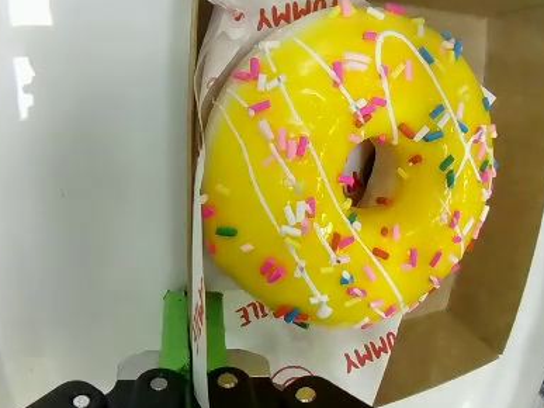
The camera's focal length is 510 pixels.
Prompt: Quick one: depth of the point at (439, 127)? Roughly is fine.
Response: about 12 centimetres

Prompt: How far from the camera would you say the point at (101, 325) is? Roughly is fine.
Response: about 15 centimetres

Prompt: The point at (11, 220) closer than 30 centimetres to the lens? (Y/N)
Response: Y

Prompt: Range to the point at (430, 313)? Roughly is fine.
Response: about 20 centimetres

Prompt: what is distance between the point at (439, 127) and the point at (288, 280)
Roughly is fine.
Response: about 5 centimetres

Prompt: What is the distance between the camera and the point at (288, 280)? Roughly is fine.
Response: about 12 centimetres

